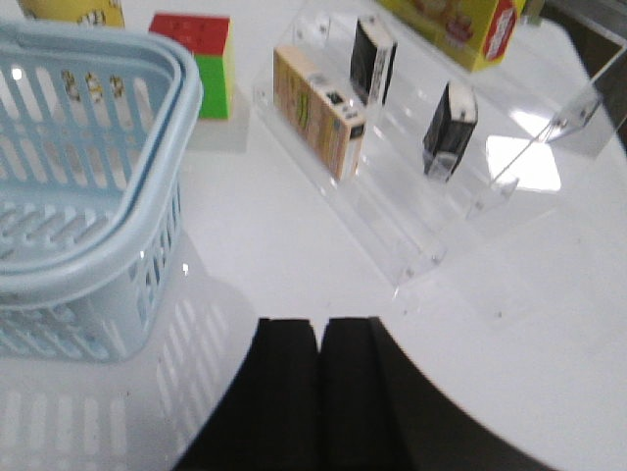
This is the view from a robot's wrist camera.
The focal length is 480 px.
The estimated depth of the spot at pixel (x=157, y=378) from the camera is 388 millimetres.
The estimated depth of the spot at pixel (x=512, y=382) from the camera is 408 millimetres.
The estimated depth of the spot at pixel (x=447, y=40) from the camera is 441 millimetres.
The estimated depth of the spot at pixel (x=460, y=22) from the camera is 419 millimetres.
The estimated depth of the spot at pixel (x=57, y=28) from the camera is 358 millimetres.
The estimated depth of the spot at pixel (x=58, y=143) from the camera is 428 millimetres.
